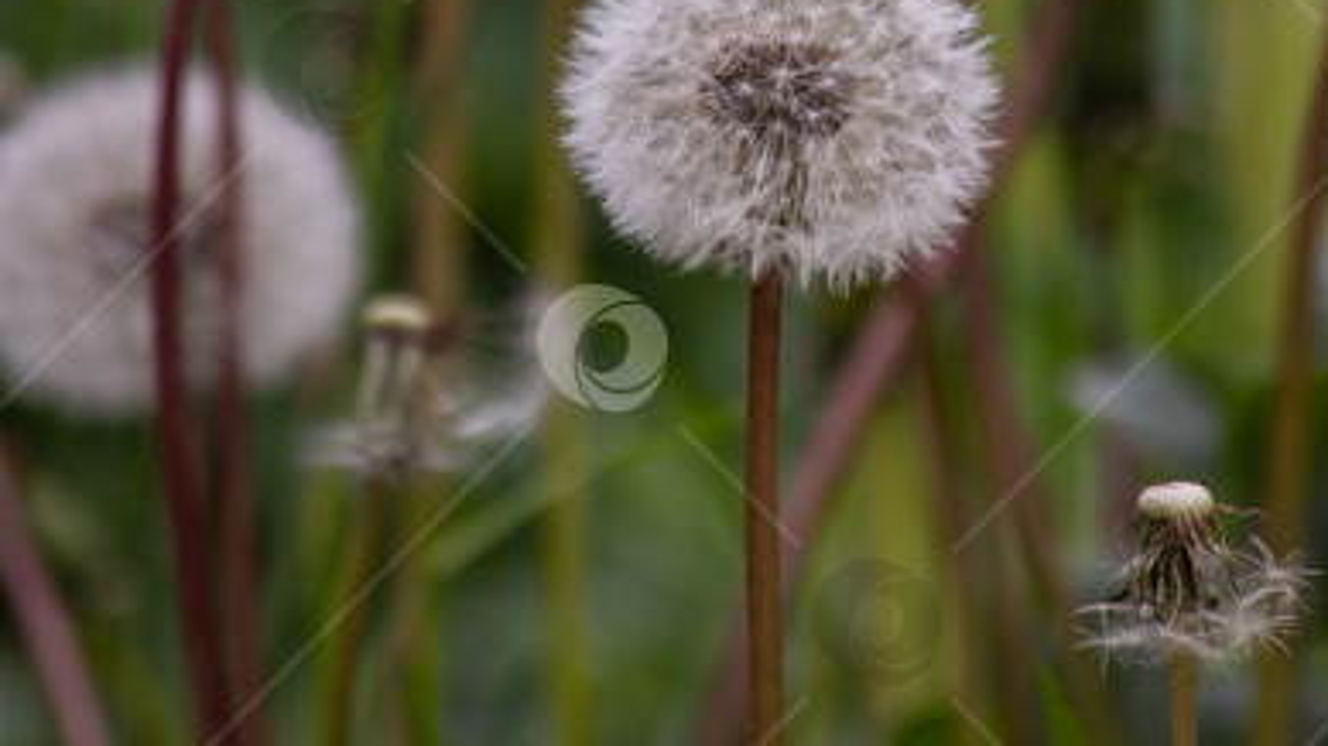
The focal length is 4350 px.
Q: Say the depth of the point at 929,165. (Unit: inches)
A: 17.2
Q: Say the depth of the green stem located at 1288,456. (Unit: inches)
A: 20.1
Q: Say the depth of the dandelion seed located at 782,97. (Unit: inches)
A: 17.1
